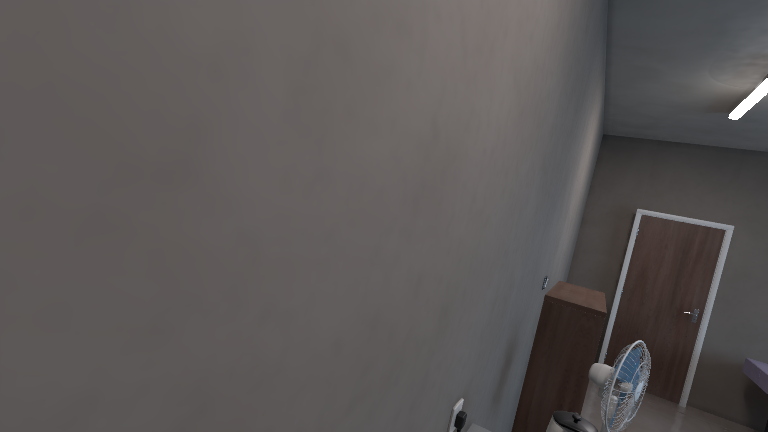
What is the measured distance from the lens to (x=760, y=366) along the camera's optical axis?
3.852m

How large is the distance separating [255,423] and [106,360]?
185 mm

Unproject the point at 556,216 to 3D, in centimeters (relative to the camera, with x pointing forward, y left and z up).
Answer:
(237.6, -102.2, -0.3)

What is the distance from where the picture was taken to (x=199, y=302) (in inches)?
11.91

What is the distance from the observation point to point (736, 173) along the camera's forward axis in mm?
4402

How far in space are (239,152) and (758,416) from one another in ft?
19.729

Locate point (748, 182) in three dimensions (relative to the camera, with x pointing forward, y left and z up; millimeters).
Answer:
(4350, -3953, 363)

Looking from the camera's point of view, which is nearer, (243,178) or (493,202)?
(243,178)

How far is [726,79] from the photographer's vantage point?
112.77 inches

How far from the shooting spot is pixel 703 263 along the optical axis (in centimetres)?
441.0

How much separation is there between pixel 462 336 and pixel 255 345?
76.2 cm

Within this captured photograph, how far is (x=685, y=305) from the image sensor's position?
446.4cm

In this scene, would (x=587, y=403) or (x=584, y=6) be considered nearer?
(x=584, y=6)

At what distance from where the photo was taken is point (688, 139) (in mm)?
4475

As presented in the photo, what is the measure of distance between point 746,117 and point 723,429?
10.068ft

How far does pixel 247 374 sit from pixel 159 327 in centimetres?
11.4

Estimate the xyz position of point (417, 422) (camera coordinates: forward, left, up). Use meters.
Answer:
(0.854, -0.071, -0.440)

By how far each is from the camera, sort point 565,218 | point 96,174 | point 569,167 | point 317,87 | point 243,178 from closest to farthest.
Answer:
point 96,174 → point 243,178 → point 317,87 → point 569,167 → point 565,218

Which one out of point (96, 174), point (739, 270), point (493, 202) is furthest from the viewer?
point (739, 270)

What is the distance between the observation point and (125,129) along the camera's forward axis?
0.232 m

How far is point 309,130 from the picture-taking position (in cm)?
36.6
